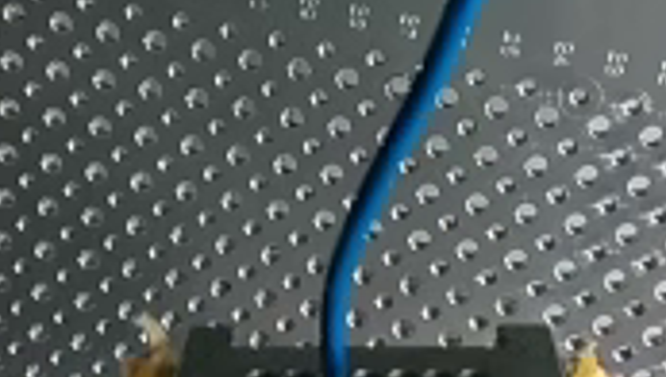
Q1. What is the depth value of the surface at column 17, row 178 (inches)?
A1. About 19.7 inches

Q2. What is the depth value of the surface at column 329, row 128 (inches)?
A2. About 18.4 inches

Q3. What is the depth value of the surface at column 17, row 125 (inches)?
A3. About 19.5 inches

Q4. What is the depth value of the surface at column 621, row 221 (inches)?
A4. About 17.9 inches

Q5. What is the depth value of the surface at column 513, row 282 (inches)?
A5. About 18.5 inches

